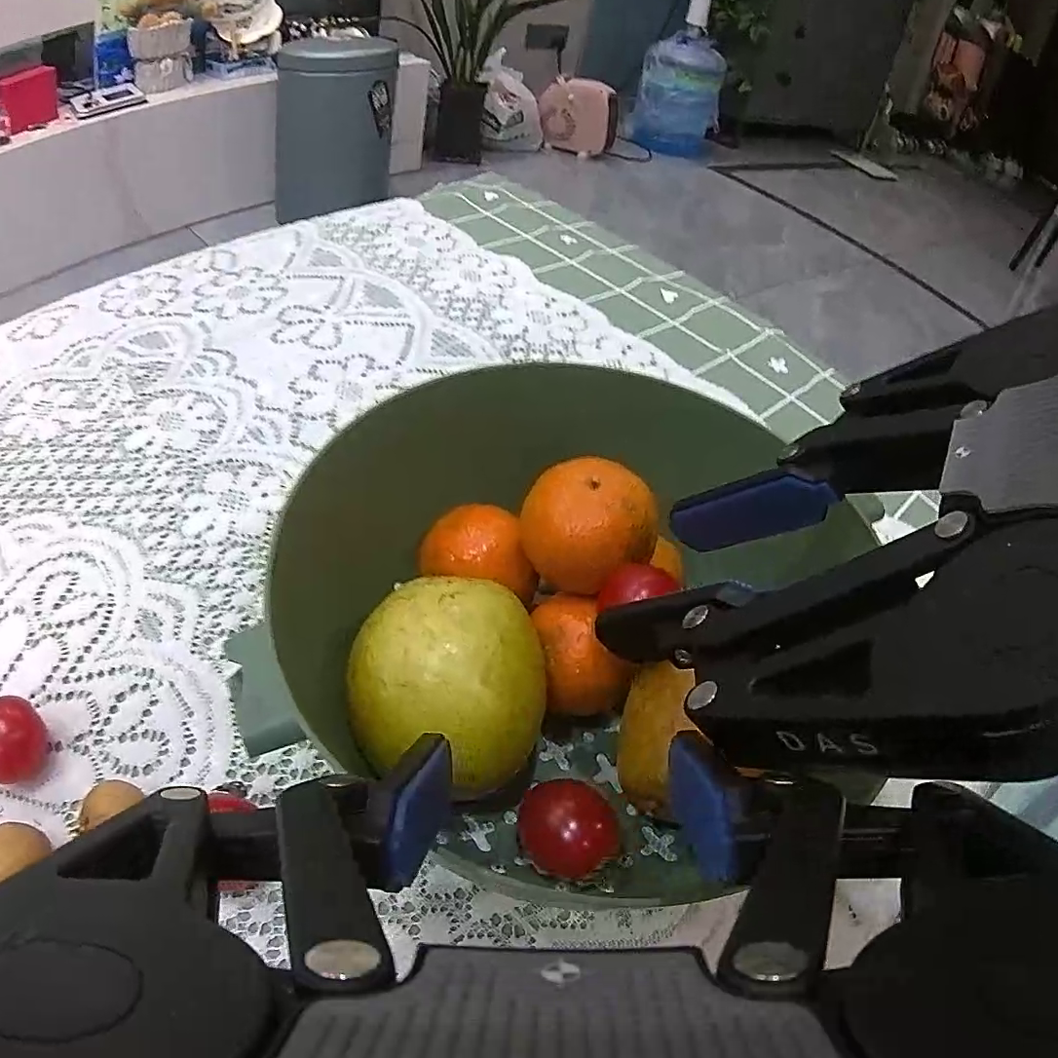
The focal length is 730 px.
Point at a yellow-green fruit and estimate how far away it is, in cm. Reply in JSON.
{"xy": [449, 657], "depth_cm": 20.3}
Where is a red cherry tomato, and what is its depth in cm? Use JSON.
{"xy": [6, 740], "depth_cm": 19.1}
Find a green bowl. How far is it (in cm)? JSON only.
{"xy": [449, 441], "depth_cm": 25.9}
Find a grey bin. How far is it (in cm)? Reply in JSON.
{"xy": [336, 85], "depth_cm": 110.1}
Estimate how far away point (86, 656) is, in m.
0.241
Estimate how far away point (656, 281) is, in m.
0.508
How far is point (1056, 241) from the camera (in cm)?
248.4
